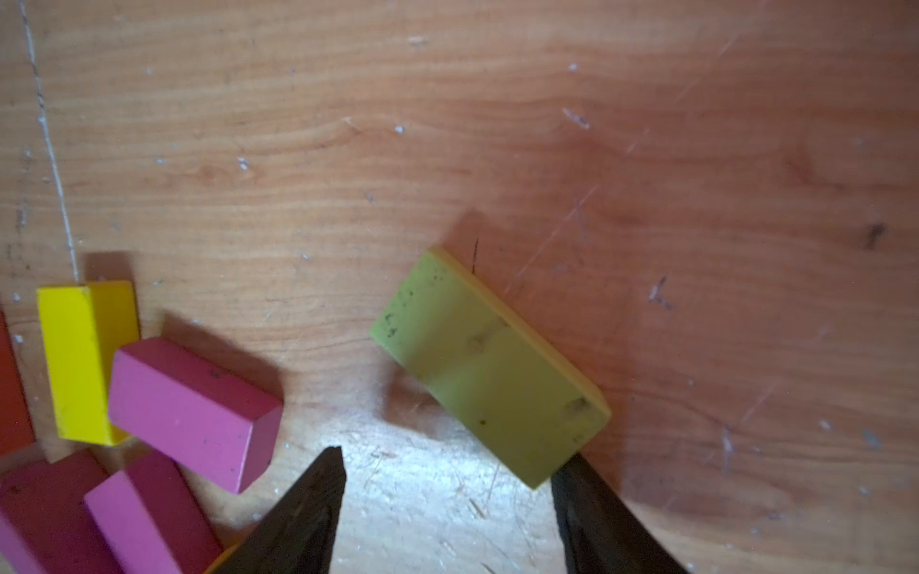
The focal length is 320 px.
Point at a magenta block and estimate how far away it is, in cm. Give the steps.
Position in the image: (208, 419)
Opposite edges: (113, 365), (271, 455)
Size in the image = √((271 - 113)² + (455 - 365)²) = 182 px
Real size ≈ 6.5 cm
Distance from the camera = focal length · real size / size in the image = 320 · 6.5 / 182 = 11.4 cm
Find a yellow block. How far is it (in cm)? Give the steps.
Position in the image: (87, 315)
Opposite edges: (83, 285), (106, 445)
Size in the image = √((106 - 83)² + (445 - 285)²) = 162 px
Real size ≈ 5.8 cm
Distance from the camera = focal length · real size / size in the image = 320 · 5.8 / 162 = 11.5 cm
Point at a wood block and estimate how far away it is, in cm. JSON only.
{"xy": [505, 383], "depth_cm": 8.4}
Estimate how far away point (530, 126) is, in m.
0.09
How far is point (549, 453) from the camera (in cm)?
8.3
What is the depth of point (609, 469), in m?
0.10
